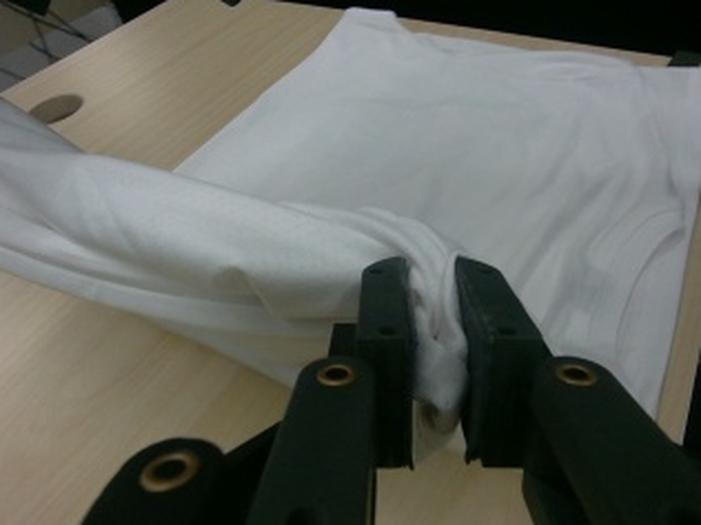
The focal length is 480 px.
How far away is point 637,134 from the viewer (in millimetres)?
298

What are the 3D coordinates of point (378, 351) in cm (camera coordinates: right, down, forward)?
(0.4, 1.4, 7.4)

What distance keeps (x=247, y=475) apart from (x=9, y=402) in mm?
245

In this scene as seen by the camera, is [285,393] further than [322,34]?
No

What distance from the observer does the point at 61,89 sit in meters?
0.475

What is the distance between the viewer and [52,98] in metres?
0.467

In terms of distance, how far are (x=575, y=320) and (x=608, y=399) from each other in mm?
176

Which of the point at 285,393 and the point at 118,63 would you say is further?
the point at 118,63

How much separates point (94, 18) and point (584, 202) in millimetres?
2100

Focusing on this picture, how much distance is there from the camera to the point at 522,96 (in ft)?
1.147

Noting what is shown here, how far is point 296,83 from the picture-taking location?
1.355 feet

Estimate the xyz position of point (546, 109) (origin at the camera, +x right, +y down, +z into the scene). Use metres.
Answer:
(0.141, -0.110, 0.334)

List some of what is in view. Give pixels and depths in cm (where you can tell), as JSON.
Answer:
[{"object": "white cloth", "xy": [431, 331]}, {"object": "T-shirt", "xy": [498, 142], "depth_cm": 32.1}]

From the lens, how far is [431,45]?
42.2 centimetres

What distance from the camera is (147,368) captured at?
24.9cm

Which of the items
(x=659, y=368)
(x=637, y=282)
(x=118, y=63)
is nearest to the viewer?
(x=659, y=368)

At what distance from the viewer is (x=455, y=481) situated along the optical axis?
190 millimetres

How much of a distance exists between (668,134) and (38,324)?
39.5cm
